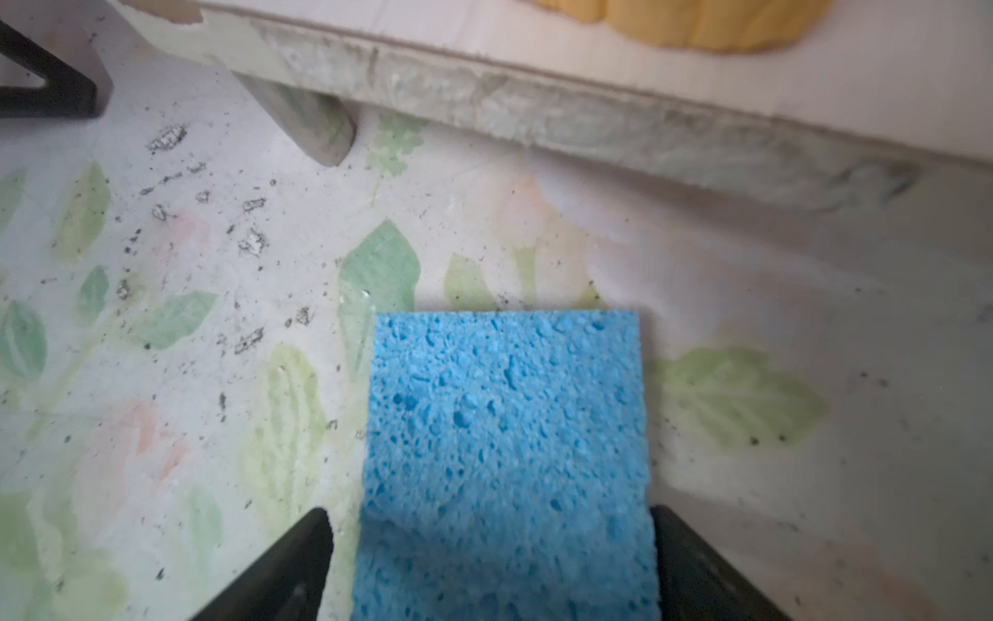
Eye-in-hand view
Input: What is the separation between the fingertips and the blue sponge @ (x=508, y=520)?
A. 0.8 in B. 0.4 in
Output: B
